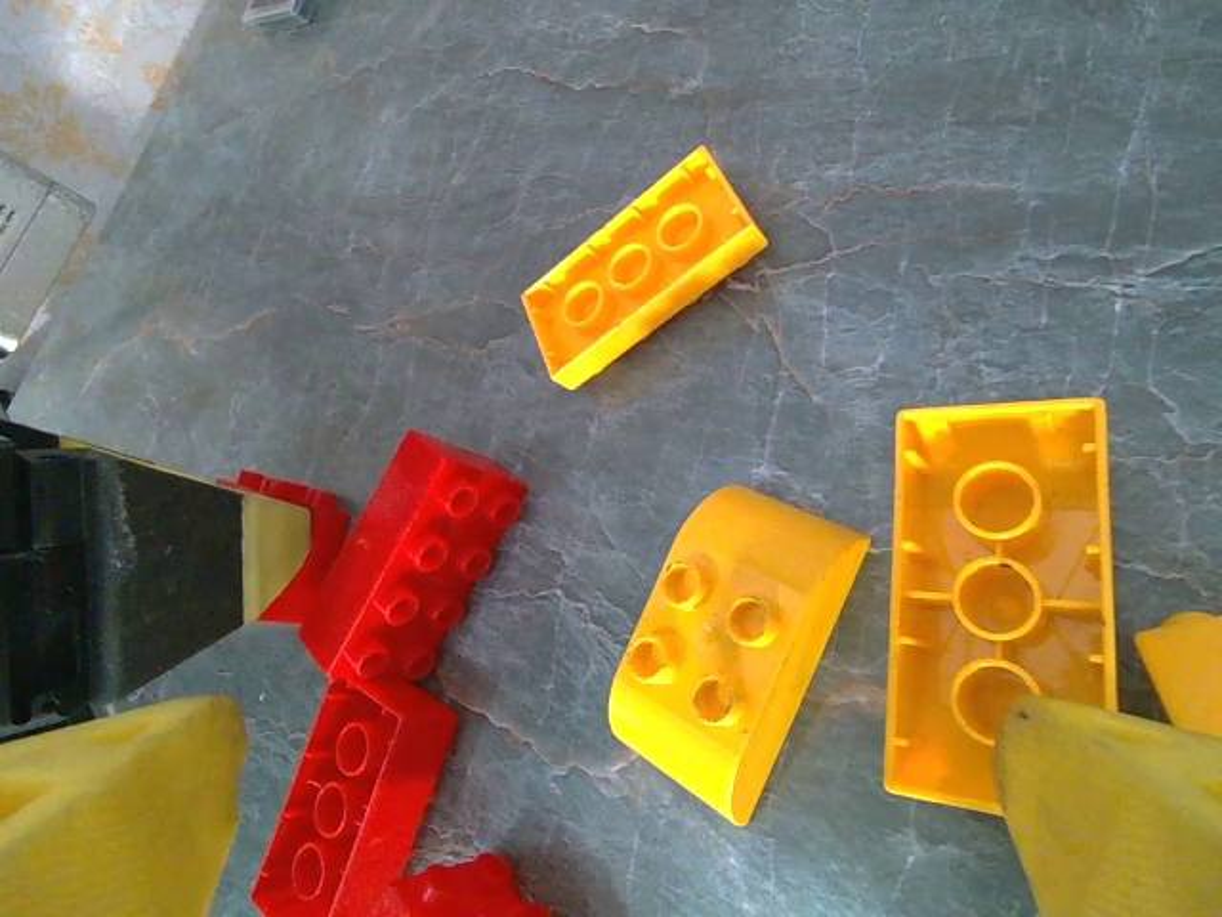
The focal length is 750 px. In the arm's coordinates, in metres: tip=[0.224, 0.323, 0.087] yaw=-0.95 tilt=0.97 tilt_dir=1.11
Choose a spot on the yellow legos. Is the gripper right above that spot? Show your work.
Yellow legos: at (736, 652)
Going straight down, the gripper lands at: (820, 732)
Gap right in the picture ~ -0.008 m
Gap up in the picture ~ 0.014 m
Picture right, in the arm's axes = (cos(yaw), sin(yaw)) = (cos(-0.95), sin(-0.95)) = (0.582, -0.813)
Picture up, in the arm's axes = (-sin(yaw), cos(yaw)) = (0.813, 0.582)
Move = gap right * picture right + gap up * picture up = -0.008 * (0.582, -0.813) + 0.014 * (0.813, 0.582) = (0.007, 0.015) m
Target = tip + move = (0.224, 0.323) + (0.007, 0.015) = (0.231, 0.338) m
Distance to move = sqrt(0.007**2 + 0.015**2) = 0.017 m
Lined up (within 0.02 m)? 0.017 < 0.02, so yes
